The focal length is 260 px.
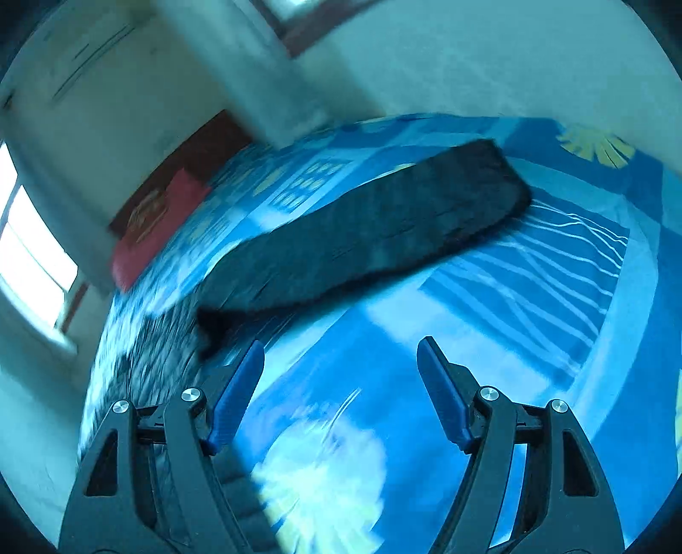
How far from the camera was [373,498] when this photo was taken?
0.123 metres

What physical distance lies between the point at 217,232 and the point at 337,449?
636 mm

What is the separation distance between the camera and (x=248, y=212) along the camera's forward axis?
59.8 cm

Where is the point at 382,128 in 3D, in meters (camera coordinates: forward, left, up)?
(0.485, -0.087, 0.306)

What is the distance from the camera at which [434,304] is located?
0.197 meters

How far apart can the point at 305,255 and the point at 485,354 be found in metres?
0.218

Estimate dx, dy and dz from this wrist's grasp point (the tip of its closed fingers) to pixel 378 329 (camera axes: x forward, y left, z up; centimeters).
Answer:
(8.0, -2.9, -0.8)

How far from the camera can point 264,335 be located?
0.912 feet

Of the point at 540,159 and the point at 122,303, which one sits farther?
the point at 122,303

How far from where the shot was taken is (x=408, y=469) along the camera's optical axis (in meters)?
0.128

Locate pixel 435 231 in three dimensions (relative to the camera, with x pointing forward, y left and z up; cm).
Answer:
(23.2, -8.8, 4.0)

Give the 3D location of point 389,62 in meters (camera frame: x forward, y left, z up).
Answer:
(0.376, -0.092, 0.408)

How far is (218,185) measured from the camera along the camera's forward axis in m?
1.283

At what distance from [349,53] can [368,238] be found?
0.460m

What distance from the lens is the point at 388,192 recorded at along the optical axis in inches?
11.67

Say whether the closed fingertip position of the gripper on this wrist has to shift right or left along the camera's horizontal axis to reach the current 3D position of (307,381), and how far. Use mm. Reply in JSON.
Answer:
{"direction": "left", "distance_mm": 30}

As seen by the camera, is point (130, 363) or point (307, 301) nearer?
point (307, 301)

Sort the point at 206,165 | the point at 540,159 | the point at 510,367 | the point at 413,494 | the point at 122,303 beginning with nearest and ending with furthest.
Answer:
1. the point at 413,494
2. the point at 510,367
3. the point at 540,159
4. the point at 122,303
5. the point at 206,165

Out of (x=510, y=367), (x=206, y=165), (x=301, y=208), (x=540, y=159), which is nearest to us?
(x=510, y=367)

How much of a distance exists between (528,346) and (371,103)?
1.890 feet

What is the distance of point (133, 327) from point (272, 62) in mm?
861

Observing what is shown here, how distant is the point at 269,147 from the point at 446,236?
1221mm

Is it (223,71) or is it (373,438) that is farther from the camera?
(223,71)

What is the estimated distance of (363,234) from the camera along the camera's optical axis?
0.275 metres

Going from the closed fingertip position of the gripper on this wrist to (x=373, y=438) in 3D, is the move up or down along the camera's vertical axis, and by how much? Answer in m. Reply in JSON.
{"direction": "down", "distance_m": 0.076}

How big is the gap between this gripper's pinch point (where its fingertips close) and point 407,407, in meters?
0.074

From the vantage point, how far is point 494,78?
0.848ft
